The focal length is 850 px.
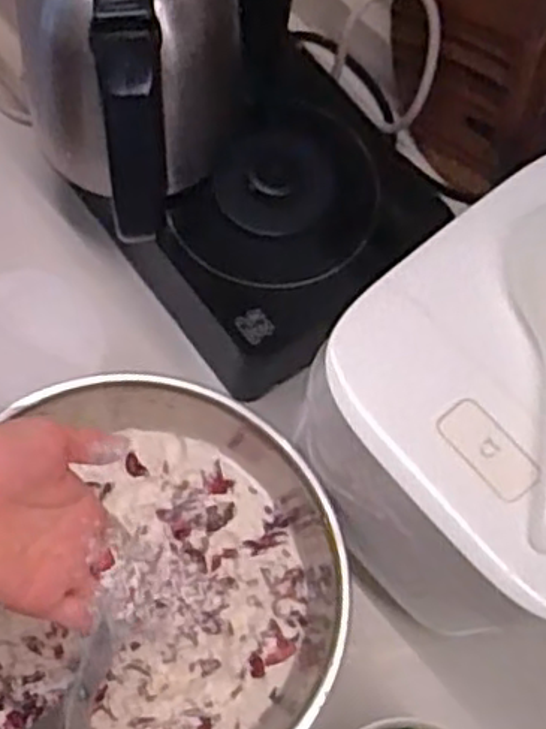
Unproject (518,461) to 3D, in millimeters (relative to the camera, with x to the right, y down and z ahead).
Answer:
(119, 50, 438)

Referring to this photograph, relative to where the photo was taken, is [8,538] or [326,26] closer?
[8,538]

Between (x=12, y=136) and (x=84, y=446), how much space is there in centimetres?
35.5

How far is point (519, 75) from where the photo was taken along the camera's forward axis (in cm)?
62.9

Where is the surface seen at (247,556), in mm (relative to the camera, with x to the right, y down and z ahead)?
(-18, 129, 559)

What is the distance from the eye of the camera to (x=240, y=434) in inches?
23.29

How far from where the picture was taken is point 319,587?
55.2cm

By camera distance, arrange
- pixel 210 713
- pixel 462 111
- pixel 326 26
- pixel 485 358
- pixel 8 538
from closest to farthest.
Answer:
pixel 8 538 → pixel 485 358 → pixel 210 713 → pixel 462 111 → pixel 326 26

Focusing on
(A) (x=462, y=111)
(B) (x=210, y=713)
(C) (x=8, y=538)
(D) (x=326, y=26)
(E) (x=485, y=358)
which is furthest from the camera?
(D) (x=326, y=26)

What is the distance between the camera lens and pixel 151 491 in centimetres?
56.5

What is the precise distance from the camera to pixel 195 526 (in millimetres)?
561

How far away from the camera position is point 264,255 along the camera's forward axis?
0.674 meters

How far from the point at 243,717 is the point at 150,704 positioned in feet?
0.195

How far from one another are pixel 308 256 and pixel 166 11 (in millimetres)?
234

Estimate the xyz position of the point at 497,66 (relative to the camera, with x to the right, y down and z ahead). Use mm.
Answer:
(149, -200, 641)

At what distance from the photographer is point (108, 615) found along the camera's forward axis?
0.438 metres

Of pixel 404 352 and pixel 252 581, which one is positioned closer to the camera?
pixel 404 352

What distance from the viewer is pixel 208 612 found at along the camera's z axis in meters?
0.544

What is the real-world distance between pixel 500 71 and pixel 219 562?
38.8cm

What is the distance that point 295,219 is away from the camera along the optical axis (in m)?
0.607

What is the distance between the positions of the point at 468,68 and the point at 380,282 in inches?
10.32

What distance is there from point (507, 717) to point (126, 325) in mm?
396
